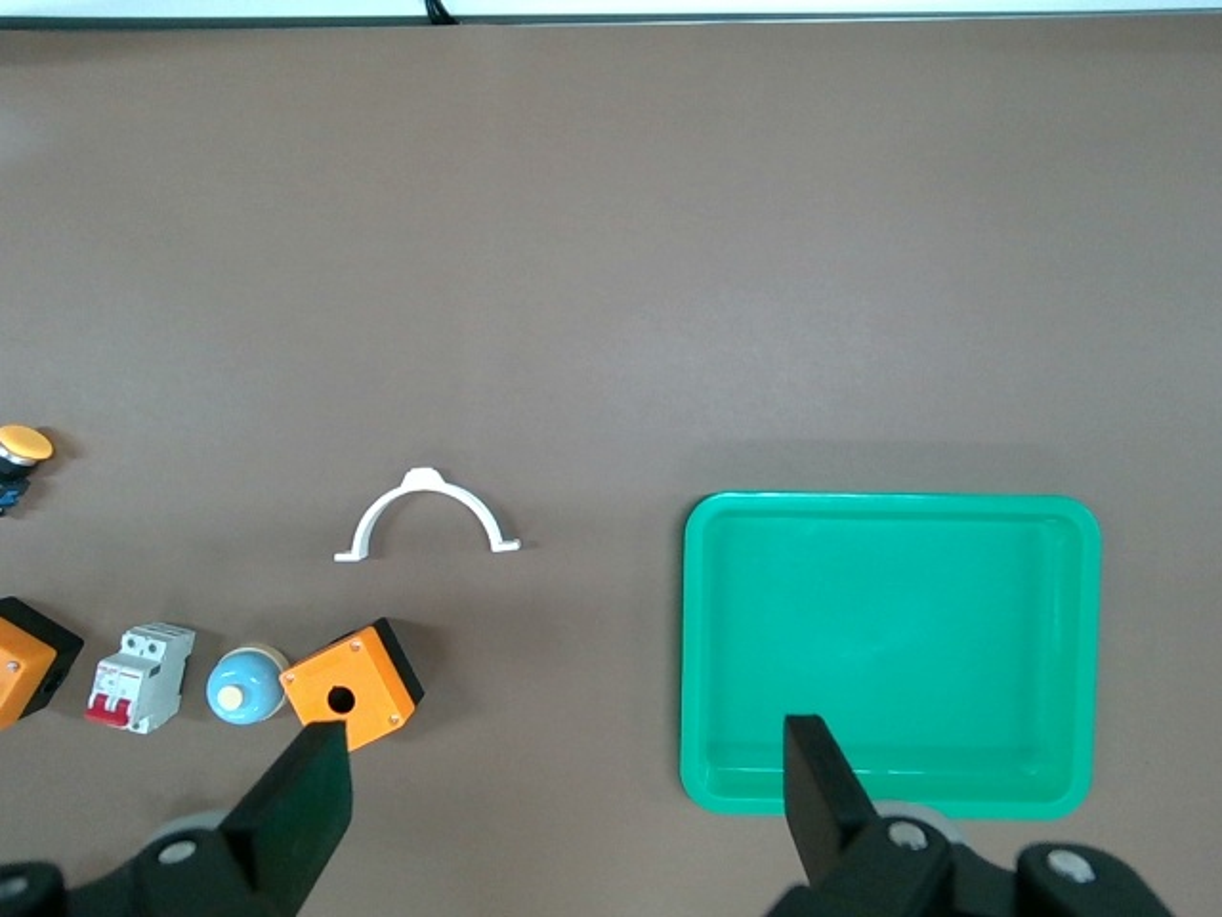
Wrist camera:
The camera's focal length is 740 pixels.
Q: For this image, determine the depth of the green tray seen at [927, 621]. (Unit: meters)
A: 0.614
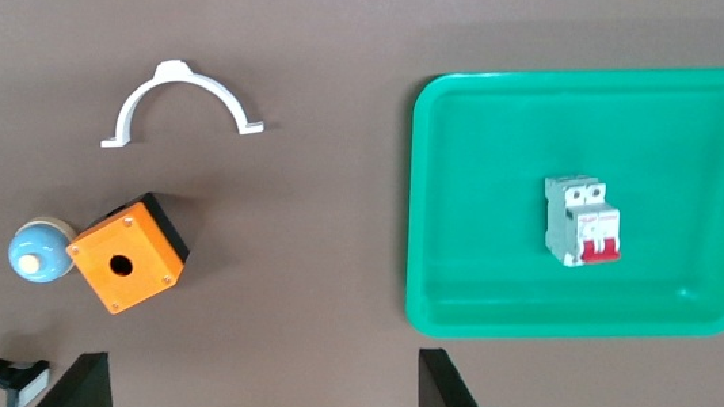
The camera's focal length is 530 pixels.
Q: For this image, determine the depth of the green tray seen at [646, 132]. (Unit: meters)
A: 0.487
